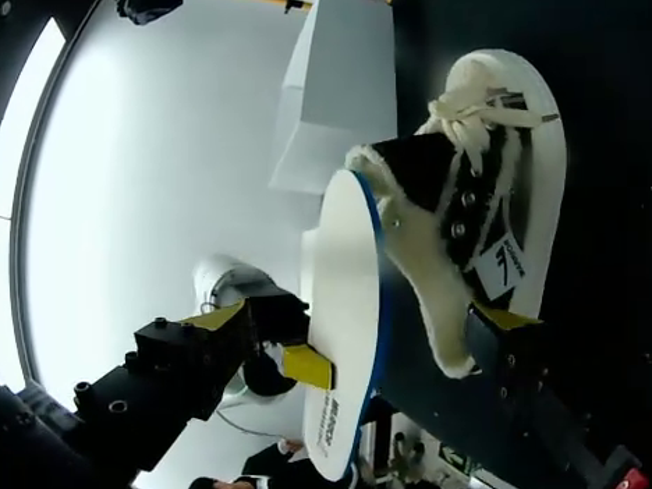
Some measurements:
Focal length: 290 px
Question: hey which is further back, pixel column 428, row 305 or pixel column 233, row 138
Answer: Pixel column 233, row 138

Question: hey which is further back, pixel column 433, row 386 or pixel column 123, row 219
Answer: Pixel column 123, row 219

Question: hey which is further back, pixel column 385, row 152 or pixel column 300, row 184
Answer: Pixel column 300, row 184

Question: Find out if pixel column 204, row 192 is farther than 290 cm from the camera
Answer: No

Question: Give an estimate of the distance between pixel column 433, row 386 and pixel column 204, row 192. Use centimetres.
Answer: 147.7 cm

